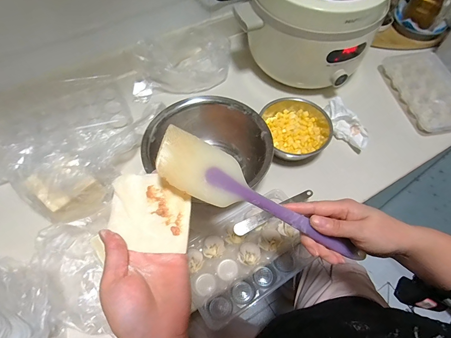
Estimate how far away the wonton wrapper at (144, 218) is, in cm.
26.2
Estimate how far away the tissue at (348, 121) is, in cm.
54.6
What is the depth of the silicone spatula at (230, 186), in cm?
28.7
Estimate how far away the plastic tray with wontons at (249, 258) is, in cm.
44.7
